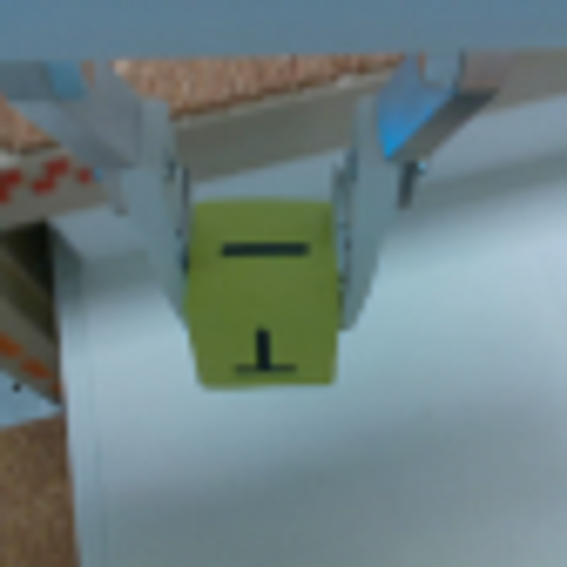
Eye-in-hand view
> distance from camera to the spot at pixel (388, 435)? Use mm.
301mm
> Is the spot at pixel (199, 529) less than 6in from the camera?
No
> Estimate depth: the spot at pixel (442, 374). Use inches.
12.0in
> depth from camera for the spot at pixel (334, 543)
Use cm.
28.1cm
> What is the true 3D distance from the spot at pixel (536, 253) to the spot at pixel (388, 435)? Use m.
0.107m
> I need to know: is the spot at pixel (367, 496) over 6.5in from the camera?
Yes
